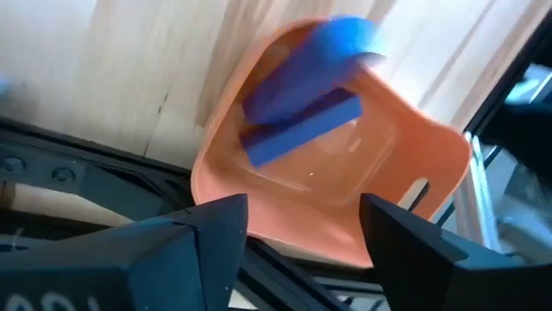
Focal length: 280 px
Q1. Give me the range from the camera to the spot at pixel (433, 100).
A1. 22.9 cm

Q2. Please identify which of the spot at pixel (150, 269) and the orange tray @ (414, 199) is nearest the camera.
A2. The spot at pixel (150, 269)

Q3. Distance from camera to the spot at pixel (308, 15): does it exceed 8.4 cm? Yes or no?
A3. Yes

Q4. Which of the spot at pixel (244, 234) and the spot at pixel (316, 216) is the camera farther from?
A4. The spot at pixel (316, 216)

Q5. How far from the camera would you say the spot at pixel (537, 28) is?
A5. 23.0 cm

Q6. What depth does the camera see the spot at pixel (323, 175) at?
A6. 21.0 cm

